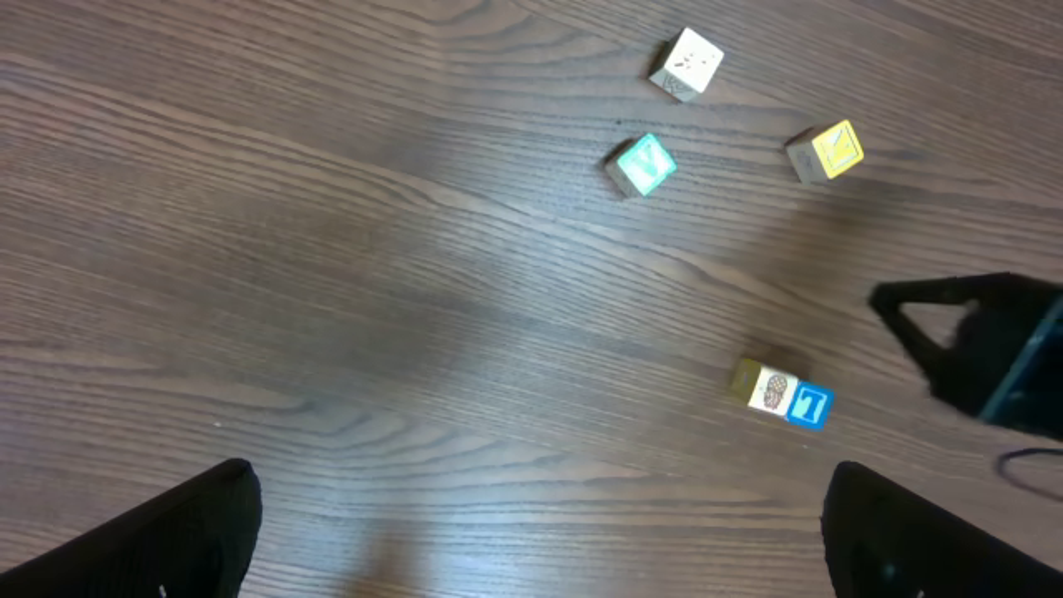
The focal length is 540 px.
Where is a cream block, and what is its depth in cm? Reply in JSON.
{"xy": [685, 65], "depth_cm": 33.7}
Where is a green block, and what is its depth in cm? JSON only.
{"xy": [643, 165], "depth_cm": 34.1}
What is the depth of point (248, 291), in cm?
34.6
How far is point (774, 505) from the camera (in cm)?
42.4
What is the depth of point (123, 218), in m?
0.330
